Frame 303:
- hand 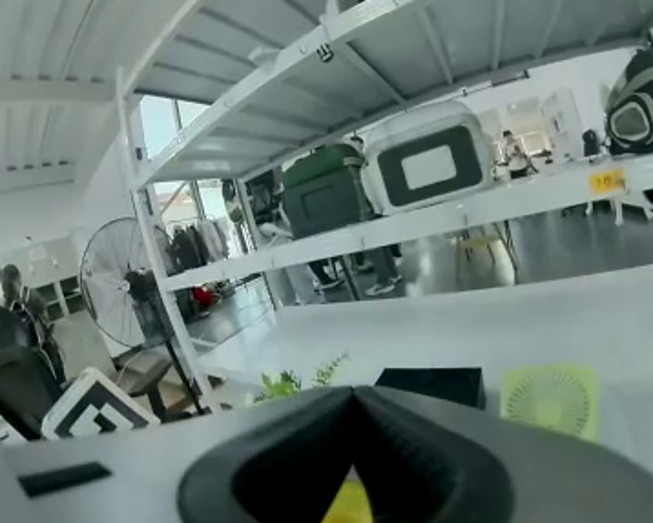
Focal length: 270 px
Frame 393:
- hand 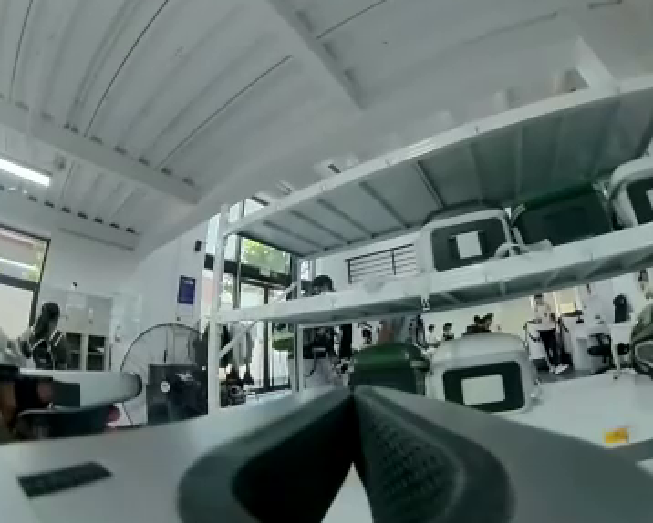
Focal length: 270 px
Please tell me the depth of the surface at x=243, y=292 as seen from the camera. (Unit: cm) Approx. 548.7 cm
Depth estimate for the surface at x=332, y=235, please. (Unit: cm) Approx. 148.6 cm
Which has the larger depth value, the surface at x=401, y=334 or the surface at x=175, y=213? The surface at x=175, y=213
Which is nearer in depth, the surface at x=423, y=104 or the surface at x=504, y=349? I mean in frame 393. The surface at x=504, y=349
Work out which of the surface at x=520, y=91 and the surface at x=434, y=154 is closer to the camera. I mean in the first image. The surface at x=434, y=154
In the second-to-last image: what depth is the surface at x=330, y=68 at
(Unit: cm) Approx. 61.2 cm
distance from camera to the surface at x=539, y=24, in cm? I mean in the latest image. Approx. 102.4 cm
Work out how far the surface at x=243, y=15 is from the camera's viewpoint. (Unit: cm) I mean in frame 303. Approx. 75.9 cm
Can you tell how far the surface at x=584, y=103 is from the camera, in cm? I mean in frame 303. Approx. 264.5 cm
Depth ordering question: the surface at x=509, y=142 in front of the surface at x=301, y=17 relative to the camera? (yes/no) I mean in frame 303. No
